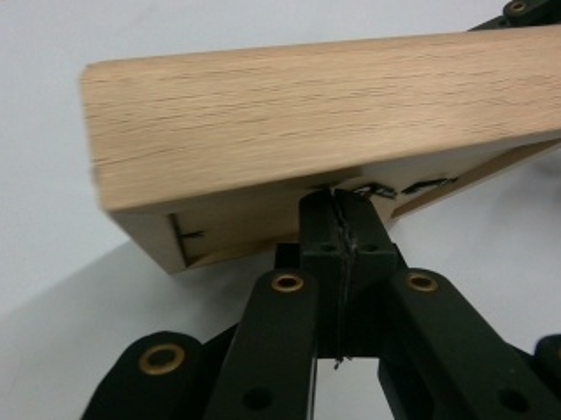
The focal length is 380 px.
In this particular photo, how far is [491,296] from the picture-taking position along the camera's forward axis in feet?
0.589

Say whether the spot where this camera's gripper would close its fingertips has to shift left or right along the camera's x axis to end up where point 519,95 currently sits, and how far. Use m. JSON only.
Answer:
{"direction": "right", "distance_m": 0.038}

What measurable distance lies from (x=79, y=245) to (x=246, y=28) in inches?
8.35

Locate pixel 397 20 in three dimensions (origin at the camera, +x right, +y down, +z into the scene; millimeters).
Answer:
(104, -169, 332)

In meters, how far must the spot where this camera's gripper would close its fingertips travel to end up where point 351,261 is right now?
0.041

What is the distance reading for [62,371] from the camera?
0.484ft

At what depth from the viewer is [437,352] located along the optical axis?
51 millimetres

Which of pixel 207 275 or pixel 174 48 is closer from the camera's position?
pixel 207 275

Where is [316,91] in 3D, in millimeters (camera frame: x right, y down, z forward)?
(7, -22, 70)

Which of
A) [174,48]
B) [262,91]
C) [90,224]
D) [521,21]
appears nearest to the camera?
[262,91]

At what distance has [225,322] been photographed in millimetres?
163

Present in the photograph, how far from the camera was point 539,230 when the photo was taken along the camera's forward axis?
206mm

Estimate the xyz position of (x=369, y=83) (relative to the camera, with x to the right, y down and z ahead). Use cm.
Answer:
(1.7, -2.5, 7.3)

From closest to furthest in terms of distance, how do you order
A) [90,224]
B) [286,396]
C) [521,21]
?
1. [286,396]
2. [521,21]
3. [90,224]

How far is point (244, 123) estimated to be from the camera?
0.067m

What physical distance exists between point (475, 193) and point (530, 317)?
7.5 centimetres

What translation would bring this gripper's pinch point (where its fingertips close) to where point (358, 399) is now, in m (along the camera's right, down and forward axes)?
(0.017, 0.068, 0.036)

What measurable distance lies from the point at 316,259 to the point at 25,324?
0.144 m

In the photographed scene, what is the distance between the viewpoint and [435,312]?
5.9 centimetres

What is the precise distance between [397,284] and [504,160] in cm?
8.6

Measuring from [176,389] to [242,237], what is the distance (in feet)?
0.296

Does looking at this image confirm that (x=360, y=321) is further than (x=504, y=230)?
No

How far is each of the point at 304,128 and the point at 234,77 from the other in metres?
0.016

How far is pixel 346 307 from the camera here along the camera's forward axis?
74mm

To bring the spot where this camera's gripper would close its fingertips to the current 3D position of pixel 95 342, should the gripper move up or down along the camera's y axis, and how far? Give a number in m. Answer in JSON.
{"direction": "down", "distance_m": 0.046}

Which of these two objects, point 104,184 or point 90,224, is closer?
point 104,184

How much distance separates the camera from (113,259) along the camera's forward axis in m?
0.176
